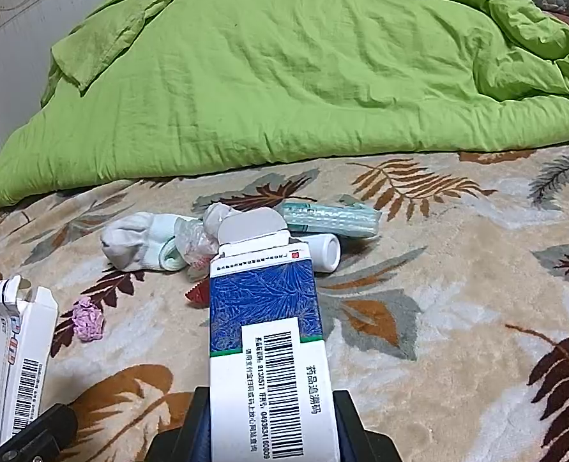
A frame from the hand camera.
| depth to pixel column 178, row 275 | 339 millimeters |
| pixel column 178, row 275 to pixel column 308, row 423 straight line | 268 millimeters |
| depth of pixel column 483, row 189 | 369 millimeters |
